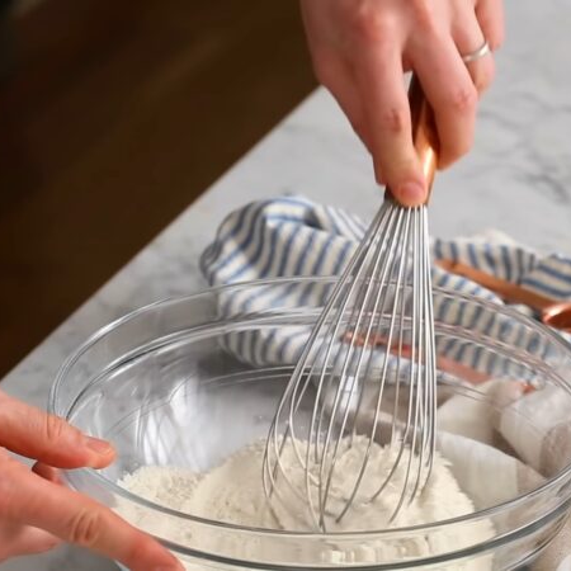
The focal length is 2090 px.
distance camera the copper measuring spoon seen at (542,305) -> 1.19m
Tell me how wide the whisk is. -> 0.06m
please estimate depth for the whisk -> 1.00m
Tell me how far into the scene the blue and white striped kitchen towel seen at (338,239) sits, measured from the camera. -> 1.20m
